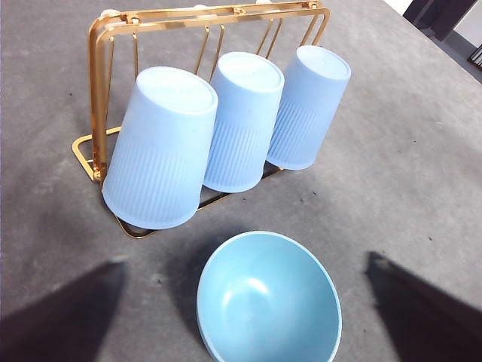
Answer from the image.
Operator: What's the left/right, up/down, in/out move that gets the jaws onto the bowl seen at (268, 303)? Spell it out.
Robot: right two centimetres, down fourteen centimetres, forward fifteen centimetres
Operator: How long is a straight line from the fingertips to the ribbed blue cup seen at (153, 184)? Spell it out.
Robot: fifteen centimetres
